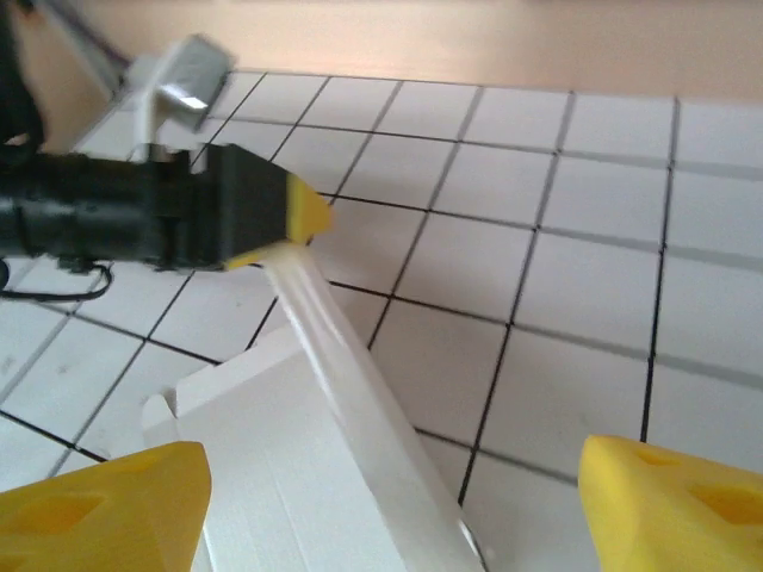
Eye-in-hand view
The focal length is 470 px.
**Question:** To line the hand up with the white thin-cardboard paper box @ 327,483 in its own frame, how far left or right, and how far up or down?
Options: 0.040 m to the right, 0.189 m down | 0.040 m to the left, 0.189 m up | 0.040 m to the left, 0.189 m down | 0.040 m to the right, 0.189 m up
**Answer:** 0.040 m to the left, 0.189 m down

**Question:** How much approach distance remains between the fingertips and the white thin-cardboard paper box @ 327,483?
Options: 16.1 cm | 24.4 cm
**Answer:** 16.1 cm

